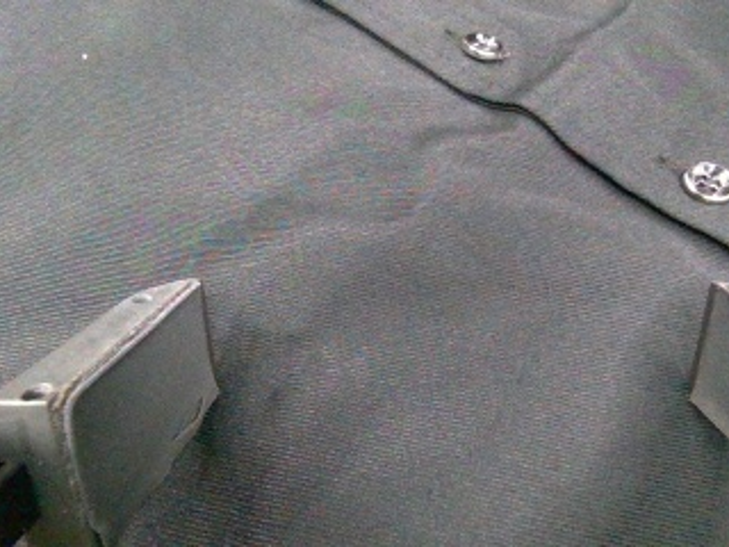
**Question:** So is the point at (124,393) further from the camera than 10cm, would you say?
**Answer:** No

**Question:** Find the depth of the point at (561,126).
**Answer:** Around 11.5cm

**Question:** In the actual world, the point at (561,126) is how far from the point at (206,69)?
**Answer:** Around 9.4cm

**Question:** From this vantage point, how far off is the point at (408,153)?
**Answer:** Around 11.6cm

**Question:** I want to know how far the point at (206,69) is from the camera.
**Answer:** Around 13.6cm

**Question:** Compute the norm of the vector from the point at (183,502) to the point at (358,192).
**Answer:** Around 6.9cm

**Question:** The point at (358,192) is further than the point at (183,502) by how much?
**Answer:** Around 2.6cm

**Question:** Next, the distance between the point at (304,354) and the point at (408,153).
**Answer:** Around 5.3cm

